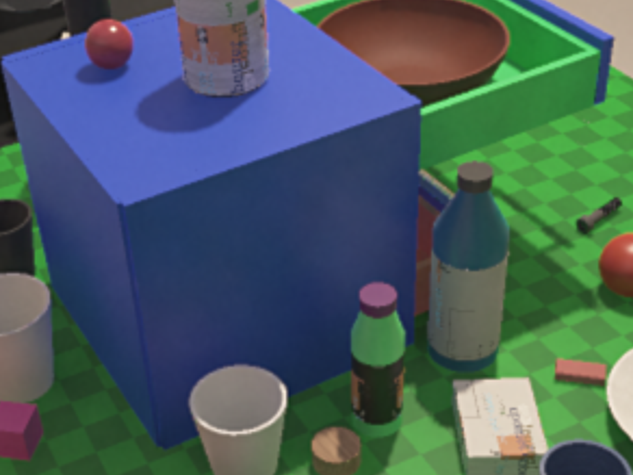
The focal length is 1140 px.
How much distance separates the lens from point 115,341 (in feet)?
3.268

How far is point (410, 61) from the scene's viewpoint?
1151 millimetres

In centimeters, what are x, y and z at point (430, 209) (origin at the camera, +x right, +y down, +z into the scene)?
(11.3, -2.8, 115.1)

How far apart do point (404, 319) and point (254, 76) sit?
27.5 cm

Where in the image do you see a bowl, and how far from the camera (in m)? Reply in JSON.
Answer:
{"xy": [423, 42], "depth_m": 1.160}

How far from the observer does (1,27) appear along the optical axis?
6.334 feet

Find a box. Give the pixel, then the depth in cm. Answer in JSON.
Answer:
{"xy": [497, 428], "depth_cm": 96.3}

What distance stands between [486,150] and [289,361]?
465 mm

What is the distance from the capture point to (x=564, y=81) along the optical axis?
1.047 metres

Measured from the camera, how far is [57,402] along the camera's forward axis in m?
1.040

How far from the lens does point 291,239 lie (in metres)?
0.939

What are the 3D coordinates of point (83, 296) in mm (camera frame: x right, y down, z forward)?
(-219, 55, 1053)

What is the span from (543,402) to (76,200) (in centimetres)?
44.8

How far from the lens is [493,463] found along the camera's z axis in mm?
944

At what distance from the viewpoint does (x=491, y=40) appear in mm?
1116
